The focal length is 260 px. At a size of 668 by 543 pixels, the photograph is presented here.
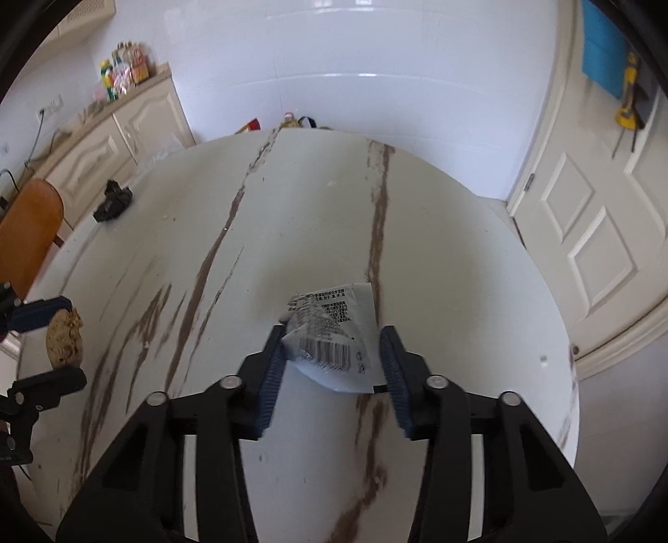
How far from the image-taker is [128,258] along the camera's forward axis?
0.567ft

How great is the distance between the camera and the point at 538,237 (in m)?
0.868

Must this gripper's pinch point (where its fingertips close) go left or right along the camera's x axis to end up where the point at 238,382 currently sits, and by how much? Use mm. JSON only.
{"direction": "left", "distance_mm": 31}

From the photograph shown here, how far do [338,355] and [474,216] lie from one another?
0.144m

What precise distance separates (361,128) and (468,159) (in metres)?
0.530

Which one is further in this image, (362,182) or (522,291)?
(362,182)

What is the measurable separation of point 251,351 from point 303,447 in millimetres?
56

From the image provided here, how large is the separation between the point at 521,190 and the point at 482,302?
1.279 m

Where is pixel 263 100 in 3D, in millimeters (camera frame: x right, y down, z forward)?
(-301, -740, 919)

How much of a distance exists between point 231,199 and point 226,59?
41.53 inches

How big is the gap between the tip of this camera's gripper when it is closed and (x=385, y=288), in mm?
41

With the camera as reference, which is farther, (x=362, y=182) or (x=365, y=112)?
(x=365, y=112)

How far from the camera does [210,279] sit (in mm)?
154

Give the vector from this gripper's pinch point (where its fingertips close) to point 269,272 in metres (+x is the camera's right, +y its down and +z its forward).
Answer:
(-0.039, -0.035, 0.024)

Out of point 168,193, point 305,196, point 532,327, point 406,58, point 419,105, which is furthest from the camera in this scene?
point 419,105

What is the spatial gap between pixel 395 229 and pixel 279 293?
86 mm

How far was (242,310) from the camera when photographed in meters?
0.140

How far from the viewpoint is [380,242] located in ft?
0.525

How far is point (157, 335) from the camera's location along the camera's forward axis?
0.133 m

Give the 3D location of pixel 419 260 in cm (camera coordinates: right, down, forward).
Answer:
(5.3, -0.5, 15.1)

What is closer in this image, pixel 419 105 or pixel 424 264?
pixel 424 264

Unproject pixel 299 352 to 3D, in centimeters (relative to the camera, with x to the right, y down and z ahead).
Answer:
(-1.4, 3.5, 10.4)

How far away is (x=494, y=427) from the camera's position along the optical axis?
56 mm

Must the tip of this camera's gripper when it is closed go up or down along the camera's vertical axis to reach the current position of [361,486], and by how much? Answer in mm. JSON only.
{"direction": "down", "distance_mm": 61}

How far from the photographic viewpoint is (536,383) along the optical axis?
9.9 cm

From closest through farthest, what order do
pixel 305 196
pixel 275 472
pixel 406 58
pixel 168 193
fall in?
1. pixel 275 472
2. pixel 305 196
3. pixel 168 193
4. pixel 406 58

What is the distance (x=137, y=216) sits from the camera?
0.671 ft
